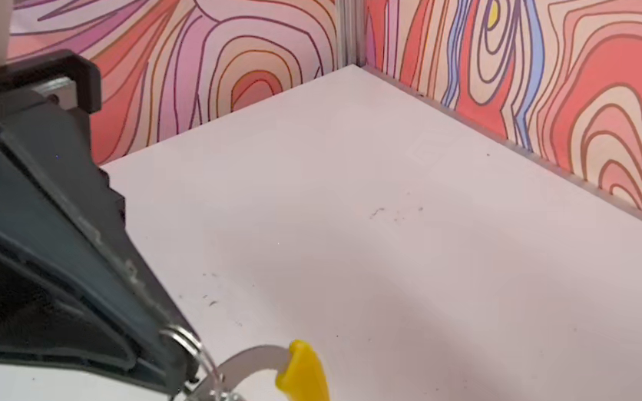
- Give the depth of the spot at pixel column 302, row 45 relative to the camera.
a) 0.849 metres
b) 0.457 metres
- a
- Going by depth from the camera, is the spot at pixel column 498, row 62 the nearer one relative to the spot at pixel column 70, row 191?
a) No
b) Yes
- a
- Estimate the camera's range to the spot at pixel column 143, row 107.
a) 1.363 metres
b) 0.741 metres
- b
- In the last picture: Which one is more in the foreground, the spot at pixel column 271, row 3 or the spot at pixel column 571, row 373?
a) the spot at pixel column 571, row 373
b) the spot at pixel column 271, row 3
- a
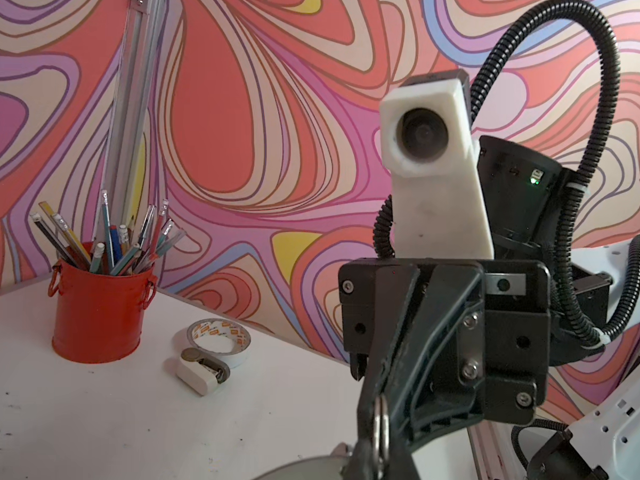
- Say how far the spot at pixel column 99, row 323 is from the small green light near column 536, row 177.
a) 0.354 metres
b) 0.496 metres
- b
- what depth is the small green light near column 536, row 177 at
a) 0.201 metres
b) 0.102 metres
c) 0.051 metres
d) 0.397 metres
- a
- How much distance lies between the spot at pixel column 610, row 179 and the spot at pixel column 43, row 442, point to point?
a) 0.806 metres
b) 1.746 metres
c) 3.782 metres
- a
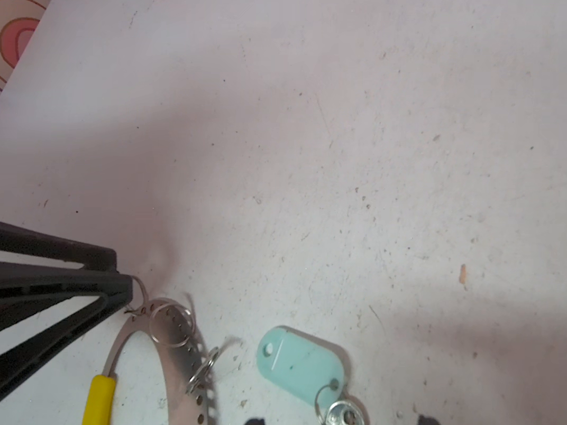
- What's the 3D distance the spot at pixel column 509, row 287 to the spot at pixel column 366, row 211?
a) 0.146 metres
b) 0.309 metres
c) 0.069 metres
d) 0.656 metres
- c
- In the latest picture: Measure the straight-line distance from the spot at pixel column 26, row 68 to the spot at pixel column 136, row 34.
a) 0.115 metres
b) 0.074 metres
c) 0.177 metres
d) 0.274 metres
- d
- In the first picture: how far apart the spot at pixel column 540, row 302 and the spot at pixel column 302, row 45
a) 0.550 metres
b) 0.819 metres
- a
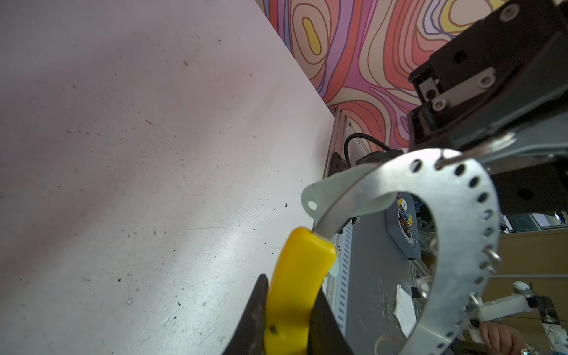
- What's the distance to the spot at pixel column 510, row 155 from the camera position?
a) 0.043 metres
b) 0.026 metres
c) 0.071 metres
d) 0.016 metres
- c
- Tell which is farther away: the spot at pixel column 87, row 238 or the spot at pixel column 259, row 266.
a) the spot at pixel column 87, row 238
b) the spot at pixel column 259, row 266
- b
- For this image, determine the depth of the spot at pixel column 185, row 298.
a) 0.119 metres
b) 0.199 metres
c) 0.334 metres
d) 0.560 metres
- b
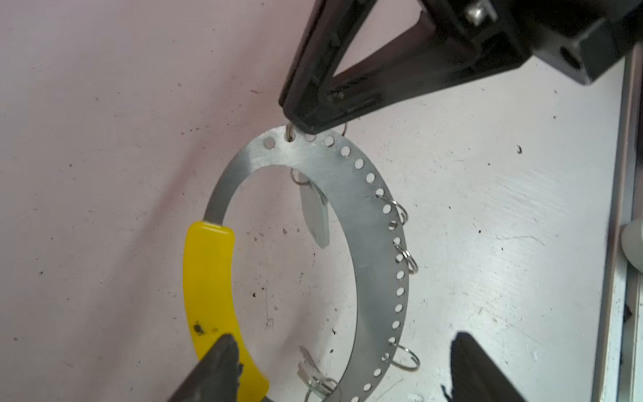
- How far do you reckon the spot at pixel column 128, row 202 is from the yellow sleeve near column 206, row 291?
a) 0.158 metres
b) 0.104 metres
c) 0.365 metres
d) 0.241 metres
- a
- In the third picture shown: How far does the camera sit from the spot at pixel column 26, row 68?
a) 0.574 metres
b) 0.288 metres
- a
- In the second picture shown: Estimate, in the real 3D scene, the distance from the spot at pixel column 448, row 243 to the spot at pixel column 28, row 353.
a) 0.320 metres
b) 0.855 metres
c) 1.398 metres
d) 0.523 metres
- d
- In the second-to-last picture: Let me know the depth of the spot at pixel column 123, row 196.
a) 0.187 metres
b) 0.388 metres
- a
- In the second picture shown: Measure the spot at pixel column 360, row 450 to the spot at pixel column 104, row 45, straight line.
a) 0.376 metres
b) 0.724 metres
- b
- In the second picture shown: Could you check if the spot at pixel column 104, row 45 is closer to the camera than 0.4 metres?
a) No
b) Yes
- a
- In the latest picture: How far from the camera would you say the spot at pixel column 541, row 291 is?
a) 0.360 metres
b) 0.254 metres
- b
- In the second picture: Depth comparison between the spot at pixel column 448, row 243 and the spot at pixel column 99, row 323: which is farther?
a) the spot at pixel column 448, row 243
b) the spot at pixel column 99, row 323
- b
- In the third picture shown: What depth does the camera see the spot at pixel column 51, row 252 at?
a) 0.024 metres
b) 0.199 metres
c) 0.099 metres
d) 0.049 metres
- b
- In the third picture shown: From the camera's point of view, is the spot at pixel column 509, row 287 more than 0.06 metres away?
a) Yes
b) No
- a
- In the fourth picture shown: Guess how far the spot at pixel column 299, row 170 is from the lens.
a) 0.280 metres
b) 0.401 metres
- b
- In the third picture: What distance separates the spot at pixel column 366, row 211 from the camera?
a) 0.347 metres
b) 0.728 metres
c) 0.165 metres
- c
